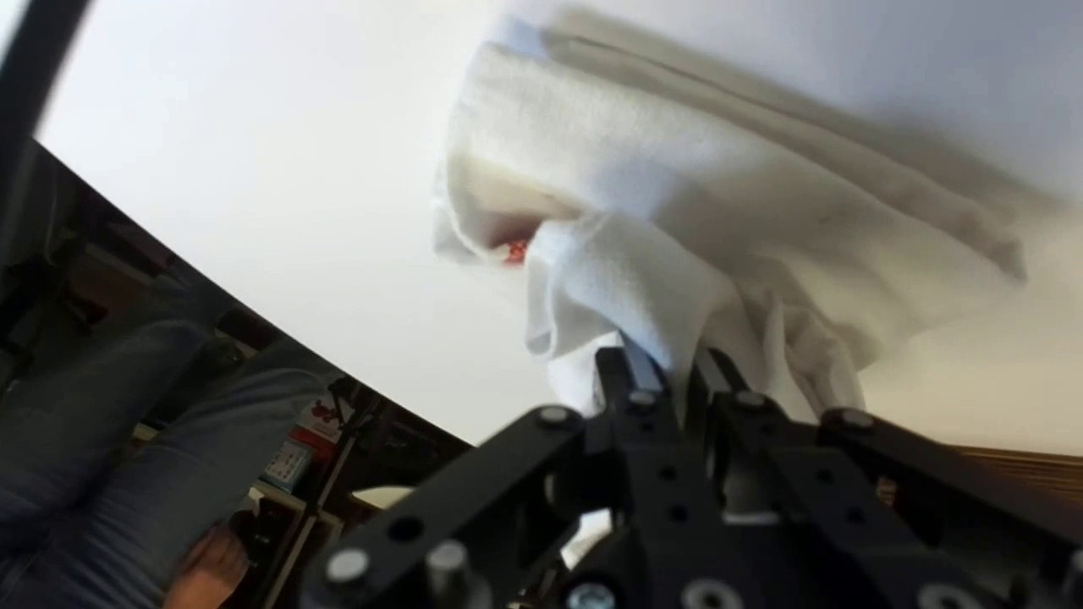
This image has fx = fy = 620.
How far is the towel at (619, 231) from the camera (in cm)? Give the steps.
Physical span ≈ 14.4 cm
Edges: (446, 154), (884, 350)
Span in the image = √((884 - 446)² + (350 - 154)²) = 480 px
Distance from the camera = focal length · physical span / span in the image = 620 · 14.4 / 480 = 18.6 cm
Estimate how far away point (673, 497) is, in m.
0.092
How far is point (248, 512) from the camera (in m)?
1.931
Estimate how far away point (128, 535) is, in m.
0.895
